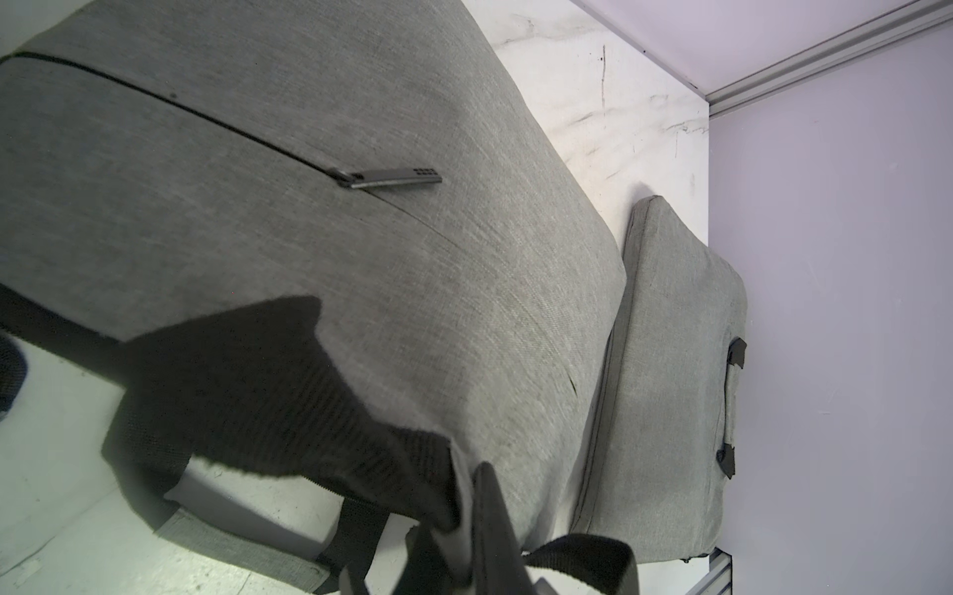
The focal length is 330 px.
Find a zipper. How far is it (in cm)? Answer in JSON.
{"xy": [375, 178], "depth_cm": 15.0}
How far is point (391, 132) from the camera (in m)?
0.166
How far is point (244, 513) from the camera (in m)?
0.200
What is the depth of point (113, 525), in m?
0.170
